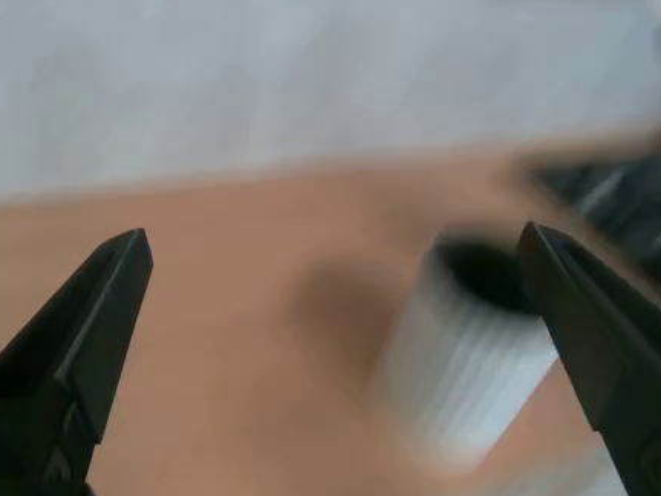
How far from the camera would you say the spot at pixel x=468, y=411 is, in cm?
Approximately 42.1 centimeters.

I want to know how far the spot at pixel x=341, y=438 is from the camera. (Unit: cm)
Its depth is about 51.4 centimeters.

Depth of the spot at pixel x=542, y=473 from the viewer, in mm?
The spot at pixel x=542, y=473 sits about 529 millimeters away.

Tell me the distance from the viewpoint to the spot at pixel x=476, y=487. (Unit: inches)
It's roughly 19.8 inches from the lens.

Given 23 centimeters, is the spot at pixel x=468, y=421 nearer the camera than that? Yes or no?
no

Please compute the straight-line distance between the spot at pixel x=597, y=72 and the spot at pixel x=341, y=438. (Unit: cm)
91.0 centimeters

